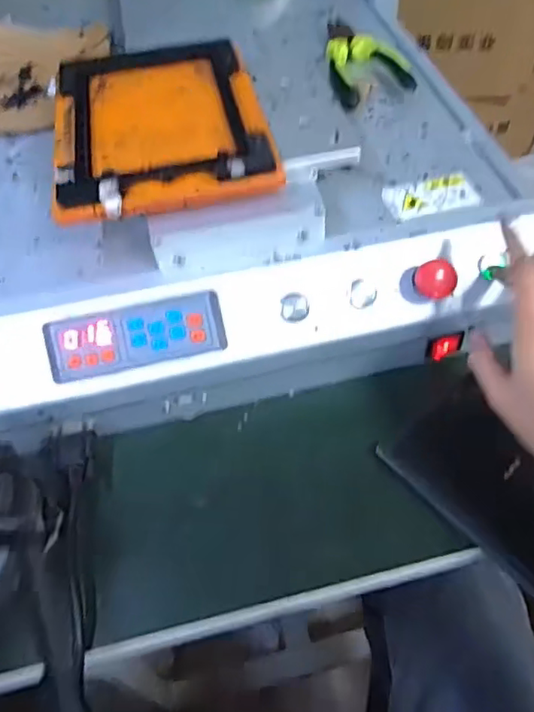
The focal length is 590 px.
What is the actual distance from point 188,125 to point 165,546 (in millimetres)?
308

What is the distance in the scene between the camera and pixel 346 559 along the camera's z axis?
0.421m

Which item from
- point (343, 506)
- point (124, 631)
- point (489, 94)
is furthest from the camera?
point (489, 94)

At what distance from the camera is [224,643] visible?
0.989 m

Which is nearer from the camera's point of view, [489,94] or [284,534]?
[284,534]

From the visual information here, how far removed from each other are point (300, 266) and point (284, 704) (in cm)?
82.7

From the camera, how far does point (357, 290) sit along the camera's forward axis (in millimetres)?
414

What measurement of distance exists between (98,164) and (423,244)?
23.5 centimetres

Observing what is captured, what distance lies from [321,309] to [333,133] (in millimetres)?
135

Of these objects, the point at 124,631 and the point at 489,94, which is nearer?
the point at 124,631

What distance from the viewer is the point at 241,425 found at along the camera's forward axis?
47.7 centimetres

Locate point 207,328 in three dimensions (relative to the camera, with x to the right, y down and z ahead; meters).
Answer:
(-0.040, -0.019, 0.409)

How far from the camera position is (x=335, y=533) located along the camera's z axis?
43.2 centimetres

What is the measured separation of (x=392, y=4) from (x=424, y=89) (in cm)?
20.6

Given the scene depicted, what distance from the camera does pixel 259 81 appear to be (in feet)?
1.577

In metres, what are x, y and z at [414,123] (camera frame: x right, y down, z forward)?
(0.129, -0.203, 0.501)

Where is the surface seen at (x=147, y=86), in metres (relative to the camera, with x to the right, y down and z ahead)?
(-0.098, -0.220, 0.476)

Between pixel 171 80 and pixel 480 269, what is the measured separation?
292 millimetres

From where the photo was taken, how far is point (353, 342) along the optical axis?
42.2 cm

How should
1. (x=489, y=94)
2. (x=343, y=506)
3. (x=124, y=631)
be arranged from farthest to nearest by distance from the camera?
(x=489, y=94) → (x=343, y=506) → (x=124, y=631)

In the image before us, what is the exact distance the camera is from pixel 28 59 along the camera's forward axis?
59.3 cm

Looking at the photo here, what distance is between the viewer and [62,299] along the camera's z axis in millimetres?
410

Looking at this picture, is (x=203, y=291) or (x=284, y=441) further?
(x=284, y=441)
